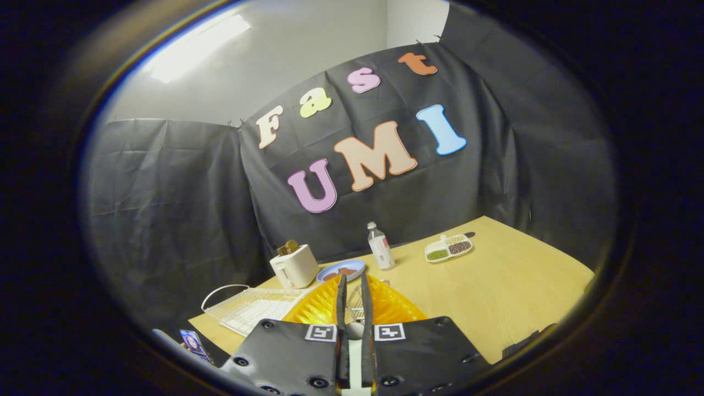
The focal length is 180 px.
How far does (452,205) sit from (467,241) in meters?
0.32

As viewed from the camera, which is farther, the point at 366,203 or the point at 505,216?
the point at 366,203

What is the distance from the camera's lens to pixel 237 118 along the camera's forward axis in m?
1.17

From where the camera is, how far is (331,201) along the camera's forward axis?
103.8 centimetres

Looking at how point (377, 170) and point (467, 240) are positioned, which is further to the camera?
point (377, 170)

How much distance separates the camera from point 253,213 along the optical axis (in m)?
1.12

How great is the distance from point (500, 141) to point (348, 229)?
1.00 metres

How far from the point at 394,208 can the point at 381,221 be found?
0.359 feet

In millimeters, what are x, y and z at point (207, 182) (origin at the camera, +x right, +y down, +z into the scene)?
(-958, -170, 853)

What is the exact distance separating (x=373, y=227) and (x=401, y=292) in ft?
0.89

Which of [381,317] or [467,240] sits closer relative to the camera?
[381,317]

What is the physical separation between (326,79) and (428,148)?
3.058 ft

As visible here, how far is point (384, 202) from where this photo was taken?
3.079 feet

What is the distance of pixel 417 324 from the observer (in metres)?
0.06

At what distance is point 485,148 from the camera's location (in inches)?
25.82

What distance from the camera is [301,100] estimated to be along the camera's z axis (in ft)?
3.38

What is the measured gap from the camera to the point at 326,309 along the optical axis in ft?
0.28

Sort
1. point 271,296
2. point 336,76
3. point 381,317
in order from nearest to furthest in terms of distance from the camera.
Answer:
point 381,317 → point 271,296 → point 336,76

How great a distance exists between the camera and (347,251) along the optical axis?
106.2 cm

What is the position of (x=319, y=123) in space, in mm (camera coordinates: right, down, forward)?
(-236, -592, 1011)

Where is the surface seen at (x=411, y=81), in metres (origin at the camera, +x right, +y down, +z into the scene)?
(0.322, -0.831, 0.774)

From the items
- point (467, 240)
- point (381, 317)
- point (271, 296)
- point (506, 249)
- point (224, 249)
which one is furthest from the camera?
point (224, 249)

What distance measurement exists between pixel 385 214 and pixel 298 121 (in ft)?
2.96
